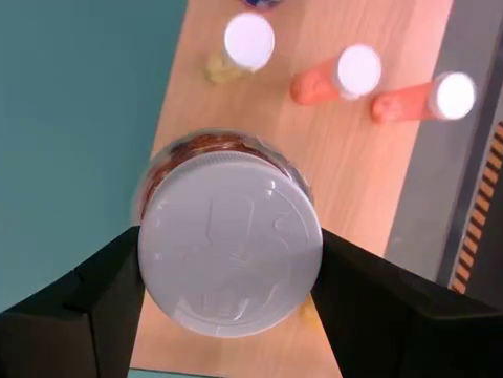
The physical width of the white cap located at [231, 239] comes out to 4.9 cm.
